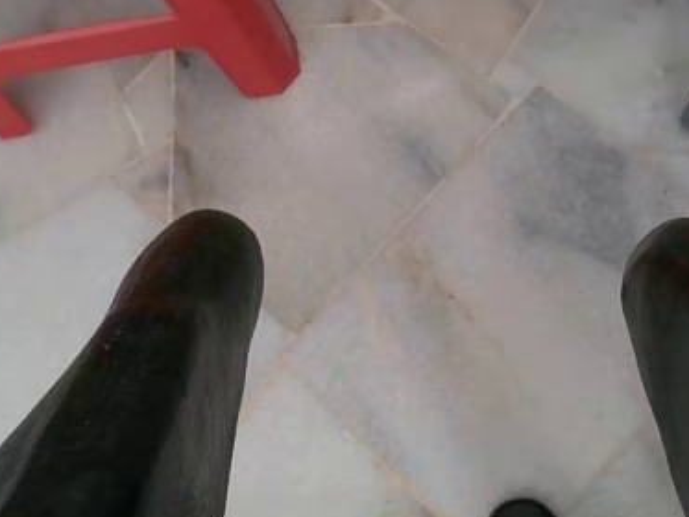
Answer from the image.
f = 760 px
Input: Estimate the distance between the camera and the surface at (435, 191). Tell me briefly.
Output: Somewhere near 701 millimeters.
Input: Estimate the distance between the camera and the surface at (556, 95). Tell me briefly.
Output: Somewhere near 702 millimeters.
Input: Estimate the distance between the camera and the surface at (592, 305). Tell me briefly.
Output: Somewhere near 650 millimeters.
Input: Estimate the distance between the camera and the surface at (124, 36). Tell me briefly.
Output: Somewhere near 640 millimeters.
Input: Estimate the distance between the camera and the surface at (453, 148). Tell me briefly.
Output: Somewhere near 709 millimeters.
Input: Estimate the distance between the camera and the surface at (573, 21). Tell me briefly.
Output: Somewhere near 717 millimeters.
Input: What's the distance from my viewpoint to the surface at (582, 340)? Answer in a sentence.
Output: The depth is 644 millimeters.
